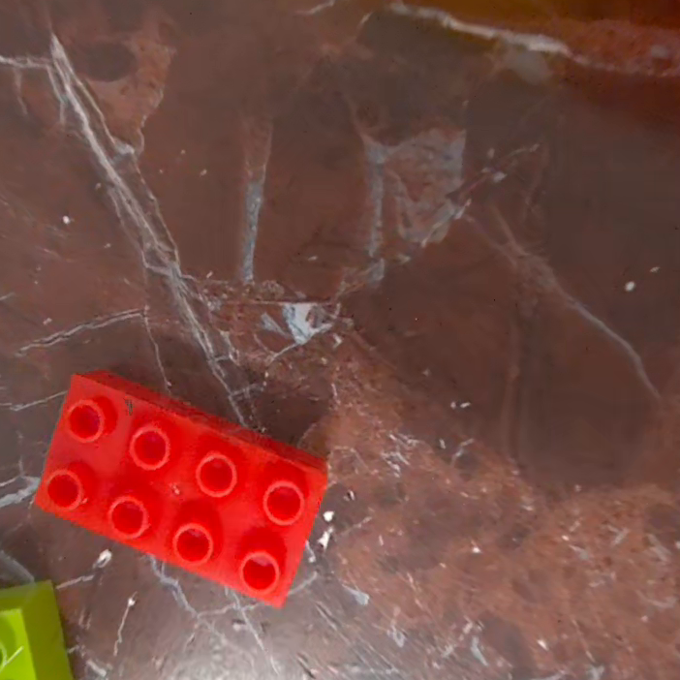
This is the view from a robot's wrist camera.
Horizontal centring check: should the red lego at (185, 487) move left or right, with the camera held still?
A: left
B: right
B
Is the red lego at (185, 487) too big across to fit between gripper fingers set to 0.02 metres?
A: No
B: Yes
B
